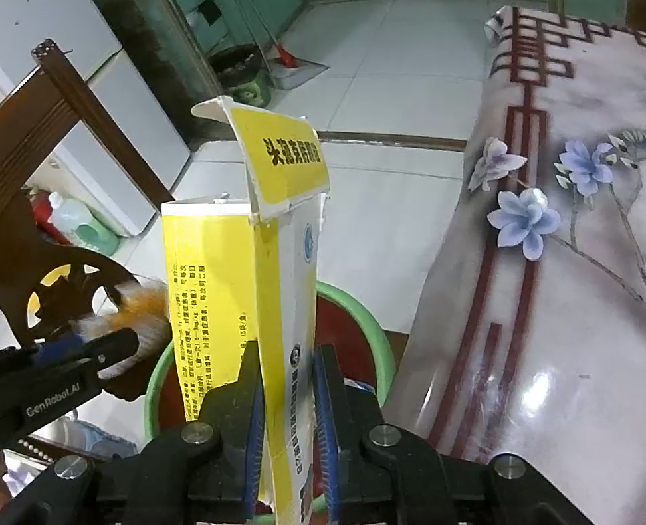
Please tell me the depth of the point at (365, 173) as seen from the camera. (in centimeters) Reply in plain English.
Seen from the camera, the point at (365, 173) lies at a depth of 138 centimeters.

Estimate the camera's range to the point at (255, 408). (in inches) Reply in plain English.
In this image, the depth of the point at (255, 408) is roughly 4 inches.

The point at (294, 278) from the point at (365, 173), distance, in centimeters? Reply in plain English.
distance from the point at (294, 278) to the point at (365, 173) is roughly 131 centimeters

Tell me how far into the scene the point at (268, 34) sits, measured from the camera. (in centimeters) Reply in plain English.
From the viewpoint of this photo, the point at (268, 34) is 177 centimeters away.

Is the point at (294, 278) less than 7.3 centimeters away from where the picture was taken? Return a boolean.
False

